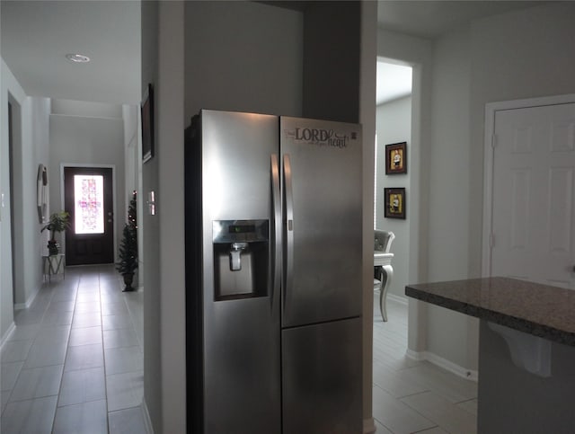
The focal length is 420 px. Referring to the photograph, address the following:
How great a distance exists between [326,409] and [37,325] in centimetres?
380

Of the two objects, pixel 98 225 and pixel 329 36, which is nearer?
pixel 329 36

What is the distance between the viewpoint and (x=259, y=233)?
2.06m

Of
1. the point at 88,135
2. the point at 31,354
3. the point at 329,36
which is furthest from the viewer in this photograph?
the point at 88,135

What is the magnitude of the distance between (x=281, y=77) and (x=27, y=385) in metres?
2.92

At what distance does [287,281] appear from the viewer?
81.7 inches

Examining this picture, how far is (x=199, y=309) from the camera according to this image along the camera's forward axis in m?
2.03

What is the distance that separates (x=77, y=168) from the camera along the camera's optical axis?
9.06 m

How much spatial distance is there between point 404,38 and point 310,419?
2996mm

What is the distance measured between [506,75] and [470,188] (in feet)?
2.86

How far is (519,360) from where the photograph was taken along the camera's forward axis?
1295mm

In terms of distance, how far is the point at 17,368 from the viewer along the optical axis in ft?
11.2

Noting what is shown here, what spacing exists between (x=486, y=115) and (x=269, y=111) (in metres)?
1.73

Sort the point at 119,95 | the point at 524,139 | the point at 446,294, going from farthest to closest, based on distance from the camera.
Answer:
the point at 119,95 > the point at 524,139 > the point at 446,294

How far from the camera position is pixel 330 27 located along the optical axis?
2.57 metres

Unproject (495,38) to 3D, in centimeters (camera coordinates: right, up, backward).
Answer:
(158, 136, -317)

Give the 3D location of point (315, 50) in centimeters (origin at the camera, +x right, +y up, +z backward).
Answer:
(18, 107, -269)

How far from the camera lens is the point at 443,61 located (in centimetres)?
353

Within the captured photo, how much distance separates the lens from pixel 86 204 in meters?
9.16

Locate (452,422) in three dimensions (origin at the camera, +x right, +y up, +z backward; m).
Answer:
(1.04, -1.30, -2.63)

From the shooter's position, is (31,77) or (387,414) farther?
(31,77)

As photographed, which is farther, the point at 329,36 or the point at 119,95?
the point at 119,95

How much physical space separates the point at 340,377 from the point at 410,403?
939mm
